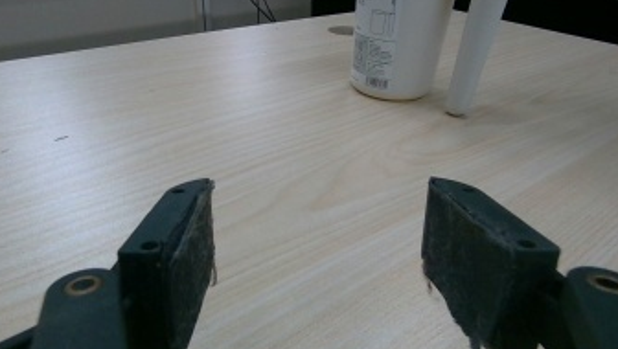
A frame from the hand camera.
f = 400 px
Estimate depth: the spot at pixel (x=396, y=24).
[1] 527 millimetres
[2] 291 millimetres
[2] 291 millimetres
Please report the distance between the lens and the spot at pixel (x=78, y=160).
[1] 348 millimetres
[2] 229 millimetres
[2] 229 millimetres
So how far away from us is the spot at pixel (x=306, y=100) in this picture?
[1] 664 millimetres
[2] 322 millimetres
[2] 322 millimetres
